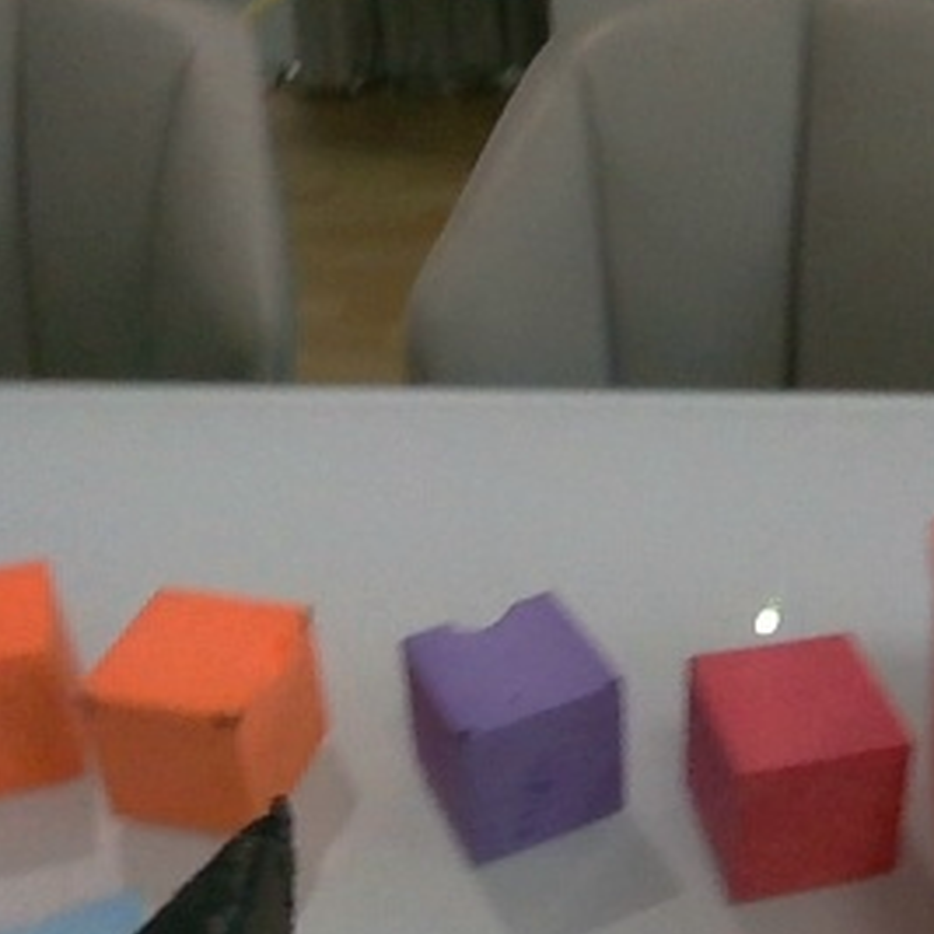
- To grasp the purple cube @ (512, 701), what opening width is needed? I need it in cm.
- About 7.3cm.
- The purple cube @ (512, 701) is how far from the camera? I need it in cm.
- About 45.6cm.
